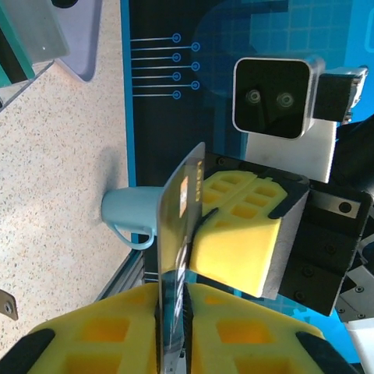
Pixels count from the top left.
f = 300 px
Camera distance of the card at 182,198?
9.1 cm.
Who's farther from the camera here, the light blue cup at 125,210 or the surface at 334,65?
The surface at 334,65.
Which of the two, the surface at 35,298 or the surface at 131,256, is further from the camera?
The surface at 131,256.
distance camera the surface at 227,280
12.1 cm.
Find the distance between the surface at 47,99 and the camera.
34.3 cm.
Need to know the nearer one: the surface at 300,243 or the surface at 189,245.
The surface at 189,245.
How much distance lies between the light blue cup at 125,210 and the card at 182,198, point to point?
41.4 cm.
